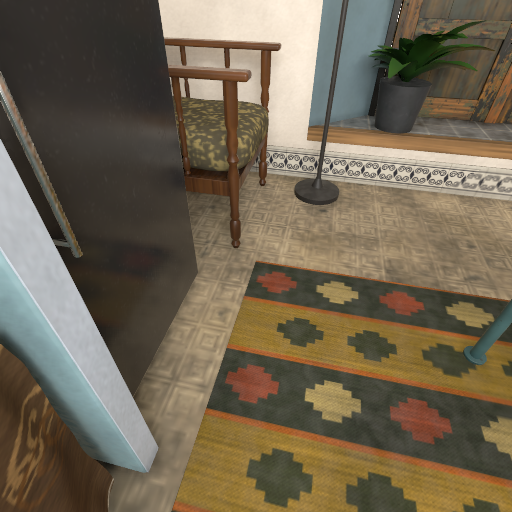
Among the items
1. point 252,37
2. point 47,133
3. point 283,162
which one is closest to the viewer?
point 47,133

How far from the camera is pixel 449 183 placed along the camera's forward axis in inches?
64.82

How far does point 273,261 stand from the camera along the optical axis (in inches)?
49.64

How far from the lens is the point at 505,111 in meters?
1.64

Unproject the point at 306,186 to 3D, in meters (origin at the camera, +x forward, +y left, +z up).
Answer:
(1.643, -0.259, 0.357)

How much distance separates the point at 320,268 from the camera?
1233 millimetres

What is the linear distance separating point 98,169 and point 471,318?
1.16 m

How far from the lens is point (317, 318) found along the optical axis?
3.427 ft

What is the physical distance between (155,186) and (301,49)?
110.4 centimetres

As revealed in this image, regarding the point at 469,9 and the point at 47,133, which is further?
the point at 469,9

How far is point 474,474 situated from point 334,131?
1.43m

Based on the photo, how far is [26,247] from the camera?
12.55 inches

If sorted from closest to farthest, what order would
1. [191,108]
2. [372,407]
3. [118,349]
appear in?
[118,349] → [372,407] → [191,108]

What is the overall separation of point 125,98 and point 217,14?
112.8cm

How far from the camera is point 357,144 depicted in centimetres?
161.9

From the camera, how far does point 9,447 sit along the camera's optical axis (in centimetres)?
35.8

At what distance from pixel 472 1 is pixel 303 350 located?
1.70m

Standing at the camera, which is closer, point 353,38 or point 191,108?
point 191,108

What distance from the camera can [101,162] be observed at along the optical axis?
55.1 centimetres

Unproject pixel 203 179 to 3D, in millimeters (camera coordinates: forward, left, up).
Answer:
(1143, 187, 273)

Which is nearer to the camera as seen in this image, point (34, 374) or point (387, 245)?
point (34, 374)

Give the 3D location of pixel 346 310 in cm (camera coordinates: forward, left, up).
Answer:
(107.1, -30.3, -18.2)

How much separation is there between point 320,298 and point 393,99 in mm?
1025
